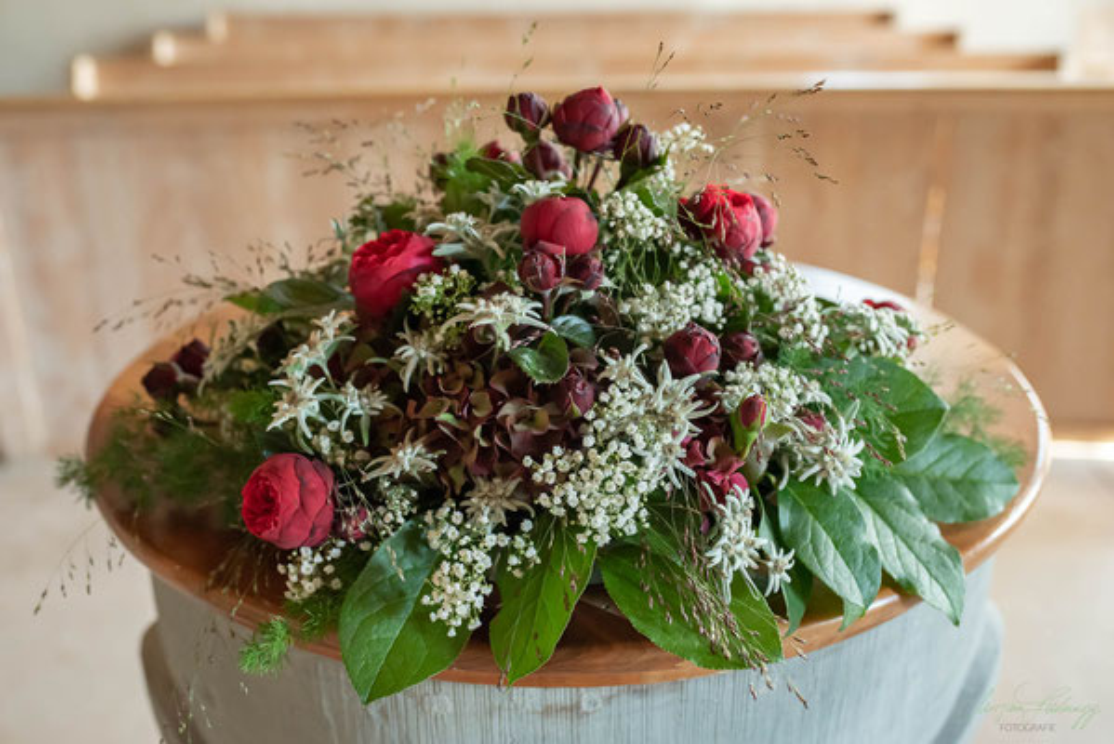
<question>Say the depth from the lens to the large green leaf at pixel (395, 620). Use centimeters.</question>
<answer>96.0 cm or so.</answer>
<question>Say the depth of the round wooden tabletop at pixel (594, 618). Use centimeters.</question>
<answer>100.0 cm or so.</answer>
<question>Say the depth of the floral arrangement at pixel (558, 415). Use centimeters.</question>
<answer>94.3 cm or so.</answer>
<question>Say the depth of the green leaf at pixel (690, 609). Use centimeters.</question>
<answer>95.1 cm or so.</answer>
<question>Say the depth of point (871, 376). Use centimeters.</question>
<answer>106.8 cm or so.</answer>
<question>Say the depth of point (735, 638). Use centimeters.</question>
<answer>93.8 cm or so.</answer>
